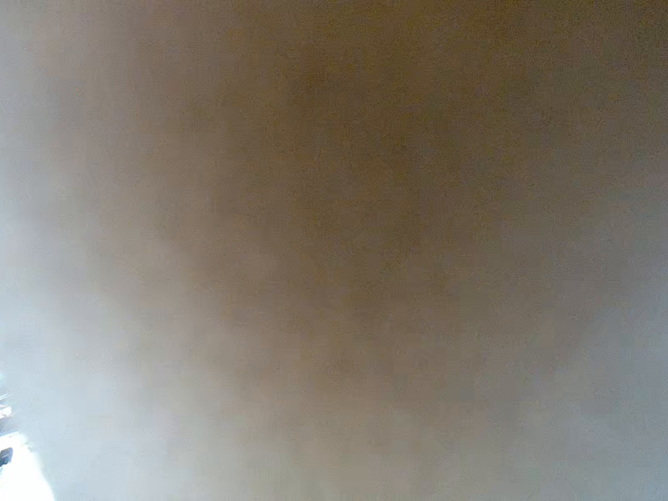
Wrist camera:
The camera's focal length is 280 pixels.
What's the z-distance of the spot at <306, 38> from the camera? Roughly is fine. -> 3 centimetres.
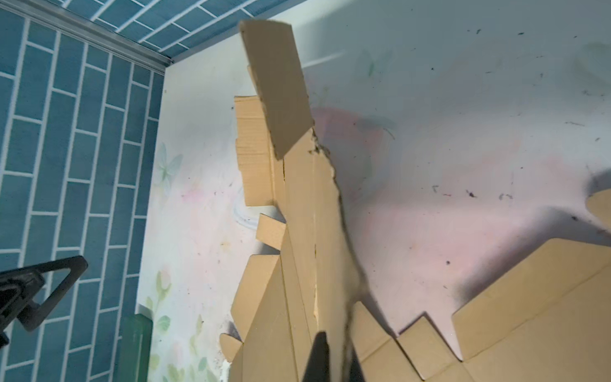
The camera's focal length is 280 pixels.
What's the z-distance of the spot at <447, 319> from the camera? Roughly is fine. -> 24 centimetres.
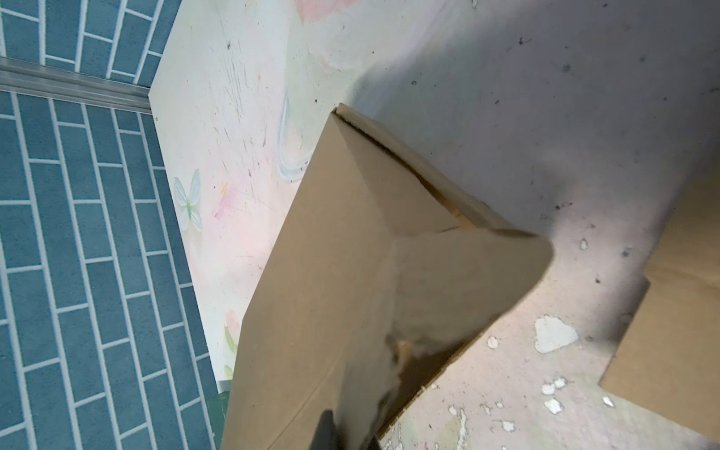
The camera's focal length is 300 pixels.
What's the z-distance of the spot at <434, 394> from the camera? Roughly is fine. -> 21 centimetres.
